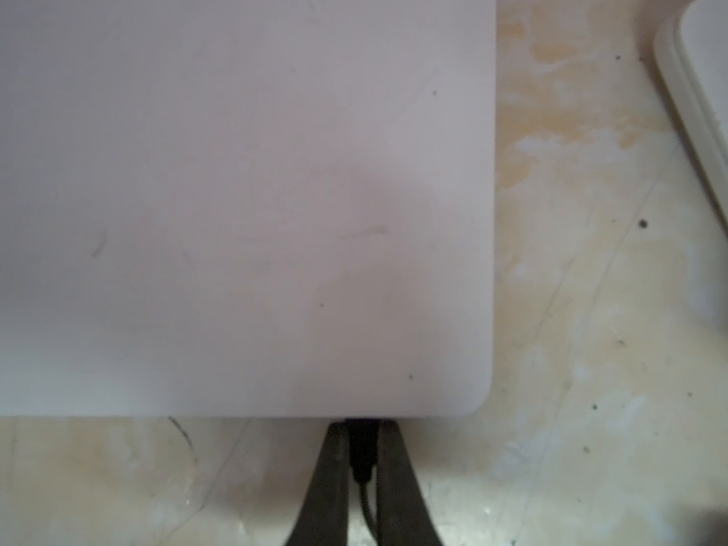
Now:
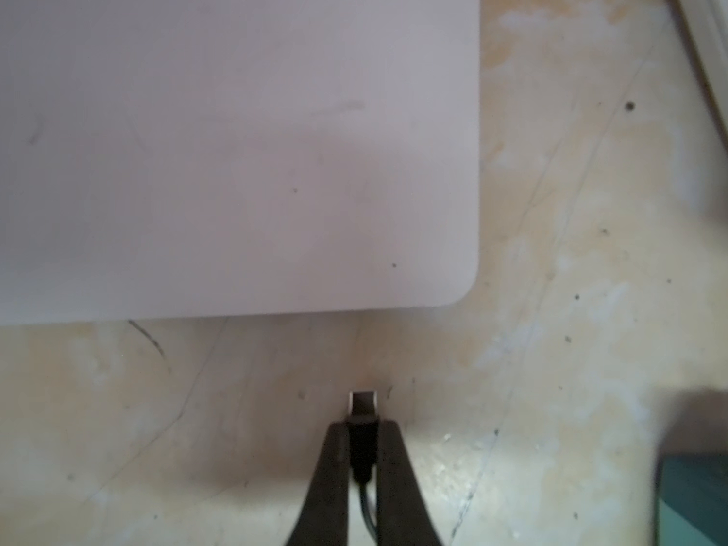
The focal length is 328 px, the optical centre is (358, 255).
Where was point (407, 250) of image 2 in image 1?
[426, 366]
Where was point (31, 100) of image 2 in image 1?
[99, 224]
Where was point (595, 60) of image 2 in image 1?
[607, 181]
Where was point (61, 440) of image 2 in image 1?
[89, 525]
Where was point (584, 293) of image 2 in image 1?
[602, 403]
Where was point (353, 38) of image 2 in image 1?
[381, 174]
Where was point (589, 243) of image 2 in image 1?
[606, 353]
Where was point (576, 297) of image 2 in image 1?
[594, 407]
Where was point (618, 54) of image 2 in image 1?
[630, 176]
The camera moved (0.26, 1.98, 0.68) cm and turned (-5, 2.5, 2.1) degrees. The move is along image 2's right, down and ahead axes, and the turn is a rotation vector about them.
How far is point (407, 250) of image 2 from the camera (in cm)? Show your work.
In image 1: (426, 366)
Lens distortion: small
With the camera's turn undone = (426, 366) rotated by (5, -2.5, -2.1) degrees = (413, 332)
Disparity in y = 332 − 250 = 82 px
Pixels from centre = 332 − 255 = 77 px
Depth = (focal length × move down − pixels from centre × move ahead) ÷ disparity = (328 × 1.98 − 77 × 0.68) ÷ 82 = (649.44 − 52.36) ÷ 82 = 597.08 ÷ 82 = 7.3 cm
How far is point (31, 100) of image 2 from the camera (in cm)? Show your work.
In image 1: (99, 224)
Lens distortion: small, but non-square pixels can throw off triangulation
Depth by eye ≈ 7.1 cm
